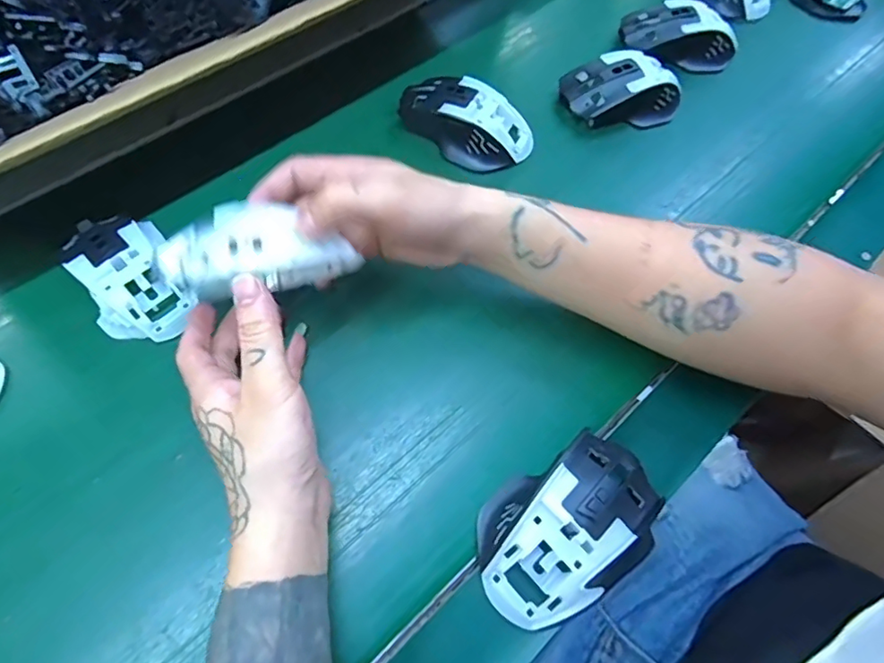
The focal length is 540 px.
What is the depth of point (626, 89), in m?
0.46
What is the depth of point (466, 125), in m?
0.43
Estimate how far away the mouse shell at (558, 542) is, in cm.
30.4
